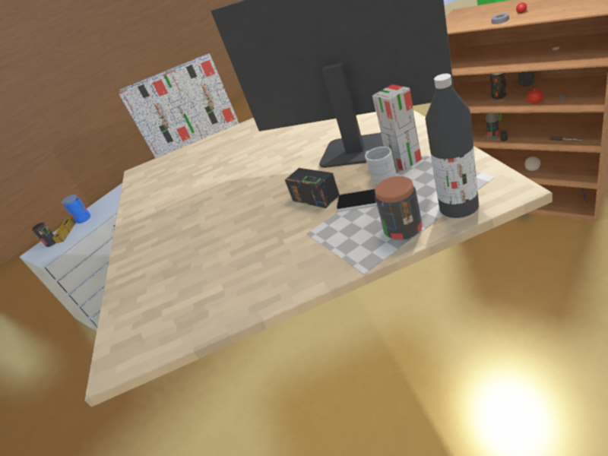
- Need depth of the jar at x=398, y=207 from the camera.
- Approximately 0.931m
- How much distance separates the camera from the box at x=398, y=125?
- Approximately 1.139m
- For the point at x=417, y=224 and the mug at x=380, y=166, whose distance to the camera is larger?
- The mug at x=380, y=166
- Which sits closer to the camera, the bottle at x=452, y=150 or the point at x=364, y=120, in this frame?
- The bottle at x=452, y=150
